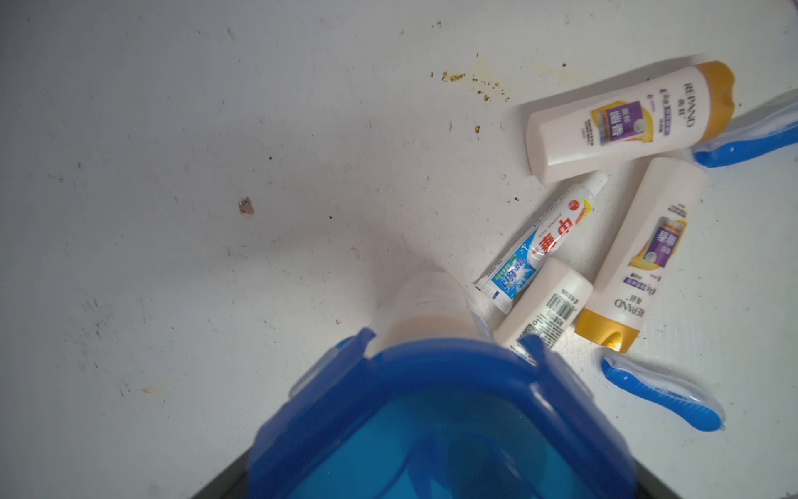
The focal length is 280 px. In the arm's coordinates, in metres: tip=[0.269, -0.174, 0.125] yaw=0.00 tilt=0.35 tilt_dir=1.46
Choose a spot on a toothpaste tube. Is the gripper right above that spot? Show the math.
Toothpaste tube: pixel (513, 272)
Where the gripper would land: (414, 319)
Error right in the image ≈ 0.067 m
Error up in the image ≈ 0.034 m
Image right, in the arm's axes = (cos(yaw), sin(yaw)) = (cos(0.00), sin(0.00)) = (1.000, 0.000)
Image up, in the arm's axes = (-sin(yaw), cos(yaw)) = (0.000, 1.000)
Move = error right · image right + error up · image up = 0.067 · (1.000, 0.000) + 0.034 · (0.000, 1.000) = (0.067, 0.034) m
Goal = tip + move = (0.269, -0.174) + (0.067, 0.034) = (0.336, -0.140) m
Length of the move = √(0.067² + 0.034²) = 0.075 m
Lined up (within 0.02 m)? 0.075 ≥ 0.02, so no
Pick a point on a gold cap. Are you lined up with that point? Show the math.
Gold cap: pixel (719, 77)
Where the gripper would land: (414, 319)
Error right in the image ≈ 0.172 m
Error up in the image ≈ 0.142 m
Image right, in the arm's axes = (cos(yaw), sin(yaw)) = (cos(0.00), sin(0.00)) = (1.000, 0.000)
Image up, in the arm's axes = (-sin(yaw), cos(yaw)) = (0.000, 1.000)
Move = error right · image right + error up · image up = 0.172 · (1.000, 0.000) + 0.142 · (0.000, 1.000) = (0.172, 0.142) m
Goal = tip + move = (0.269, -0.174) + (0.172, 0.142) = (0.441, -0.032) m
Length of the move = √(0.172² + 0.142²) = 0.223 m
Lined up (within 0.02 m)? 0.223 ≥ 0.02, so no
